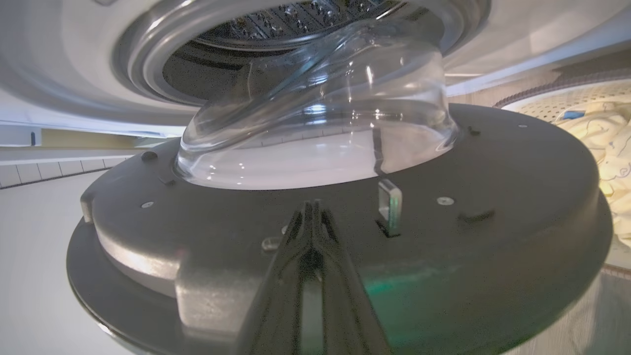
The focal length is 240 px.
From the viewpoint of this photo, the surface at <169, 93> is 25.8 centimetres away.
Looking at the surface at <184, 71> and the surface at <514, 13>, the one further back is the surface at <184, 71>.
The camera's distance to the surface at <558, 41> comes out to 20.9 centimetres.
